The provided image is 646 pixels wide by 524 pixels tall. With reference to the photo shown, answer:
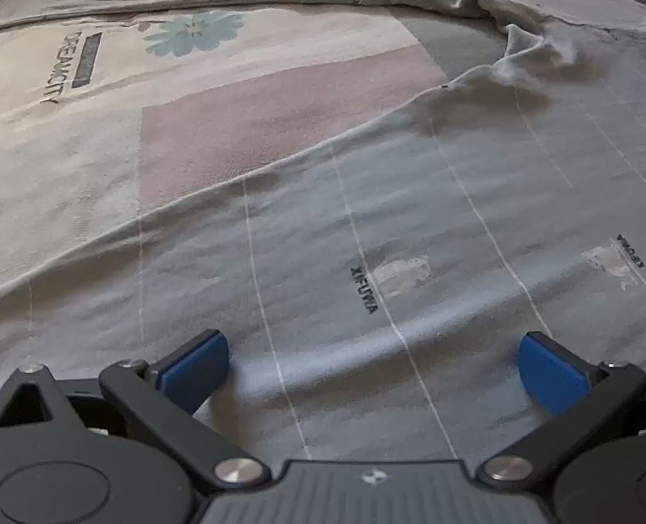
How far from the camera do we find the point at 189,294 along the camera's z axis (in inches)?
6.53

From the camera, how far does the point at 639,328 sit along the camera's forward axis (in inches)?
5.77

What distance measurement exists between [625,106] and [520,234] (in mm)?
134

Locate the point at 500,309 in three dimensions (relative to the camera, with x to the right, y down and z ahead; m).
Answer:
(0.063, 0.018, 0.156)

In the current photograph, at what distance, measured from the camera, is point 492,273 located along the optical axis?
0.163m

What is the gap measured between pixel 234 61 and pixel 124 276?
0.506 ft

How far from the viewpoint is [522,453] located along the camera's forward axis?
0.208 ft

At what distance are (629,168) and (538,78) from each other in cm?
7.3

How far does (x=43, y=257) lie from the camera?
0.180 metres

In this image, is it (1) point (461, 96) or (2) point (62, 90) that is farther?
(2) point (62, 90)

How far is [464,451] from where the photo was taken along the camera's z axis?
13.2cm

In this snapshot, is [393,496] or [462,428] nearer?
[393,496]

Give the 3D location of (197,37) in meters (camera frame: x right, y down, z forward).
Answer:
(-0.089, -0.150, 0.278)

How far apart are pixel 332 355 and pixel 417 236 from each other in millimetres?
57

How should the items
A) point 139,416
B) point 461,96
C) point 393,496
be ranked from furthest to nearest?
1. point 461,96
2. point 139,416
3. point 393,496

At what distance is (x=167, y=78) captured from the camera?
0.251m

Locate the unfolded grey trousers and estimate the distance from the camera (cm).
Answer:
[441, 243], 17.1 cm

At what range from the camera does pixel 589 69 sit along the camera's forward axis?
232 mm
